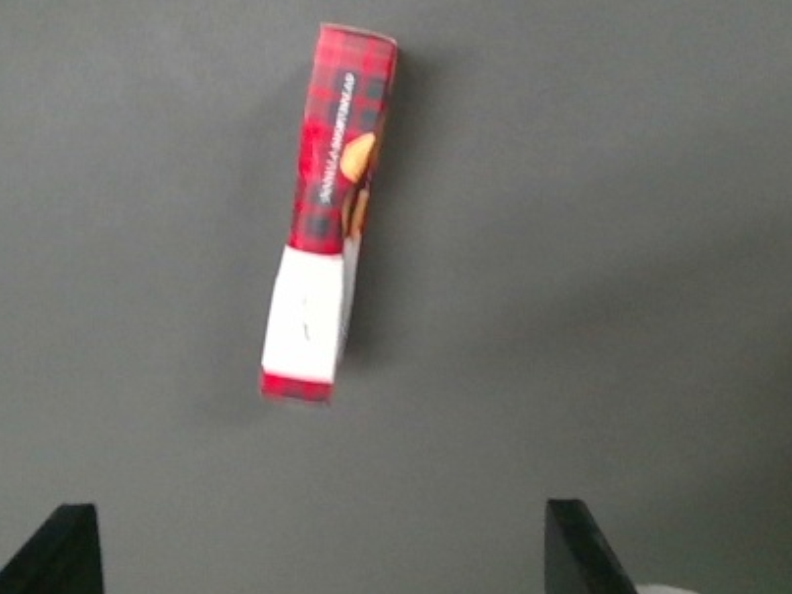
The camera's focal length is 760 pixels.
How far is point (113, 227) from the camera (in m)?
0.516
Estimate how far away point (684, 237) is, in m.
0.507
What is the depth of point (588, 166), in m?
0.499
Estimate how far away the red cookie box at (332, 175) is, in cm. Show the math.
Actual size ≈ 20.4 cm
Opposite edges: (291, 397), (360, 30)
Size in the image = √((360 - 291)² + (397 - 30)²) = 373 px
Distance = focal length · actual size / size in the image = 760 · 20.4 / 373 = 41.6 cm
